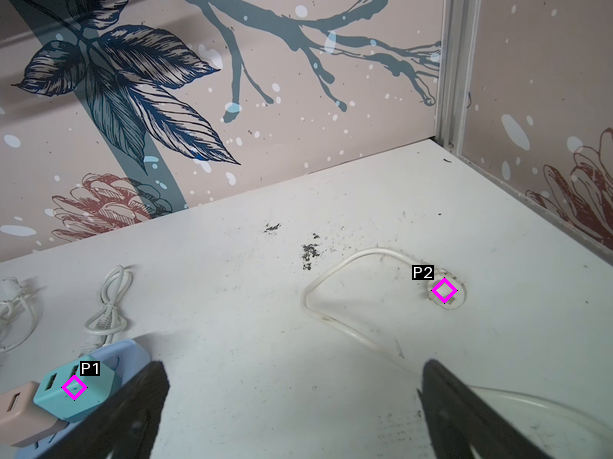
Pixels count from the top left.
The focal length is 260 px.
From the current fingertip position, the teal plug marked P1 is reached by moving 17 centimetres left, 11 centimetres down and 7 centimetres forward.
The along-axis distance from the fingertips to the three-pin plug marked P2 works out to 13 centimetres.
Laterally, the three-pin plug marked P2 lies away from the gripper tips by 15 centimetres right.
